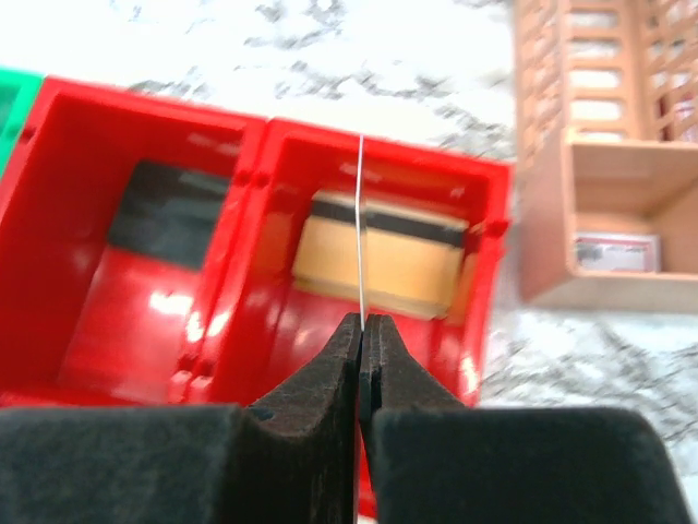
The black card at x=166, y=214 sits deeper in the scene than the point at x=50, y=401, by 2 inches.
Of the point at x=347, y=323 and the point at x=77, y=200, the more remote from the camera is the point at x=77, y=200.
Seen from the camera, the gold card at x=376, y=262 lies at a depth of 11 inches.
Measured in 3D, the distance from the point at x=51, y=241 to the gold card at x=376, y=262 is 7 inches.
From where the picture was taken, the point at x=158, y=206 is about 12 inches away.
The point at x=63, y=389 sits 11 inches from the camera.
